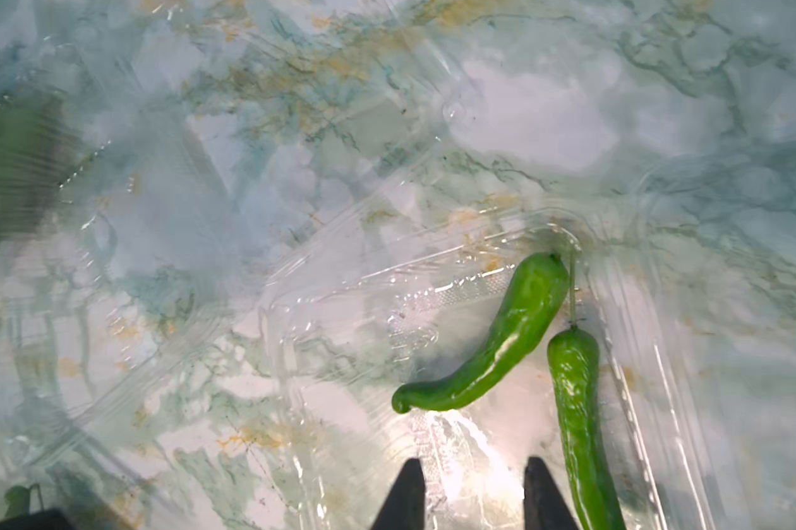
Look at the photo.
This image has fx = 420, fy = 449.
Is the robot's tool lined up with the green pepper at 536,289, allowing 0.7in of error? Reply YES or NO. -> NO
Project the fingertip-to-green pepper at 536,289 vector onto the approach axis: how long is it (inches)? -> Around 3in forward.
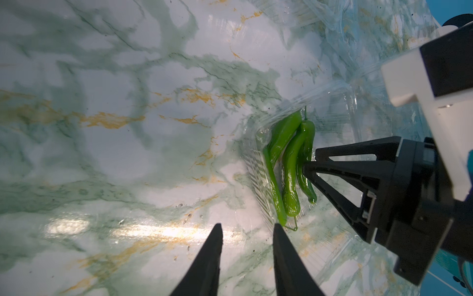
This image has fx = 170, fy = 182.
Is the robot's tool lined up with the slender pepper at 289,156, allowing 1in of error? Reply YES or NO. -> NO
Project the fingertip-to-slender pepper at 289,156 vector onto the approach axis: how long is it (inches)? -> Around 4in forward.
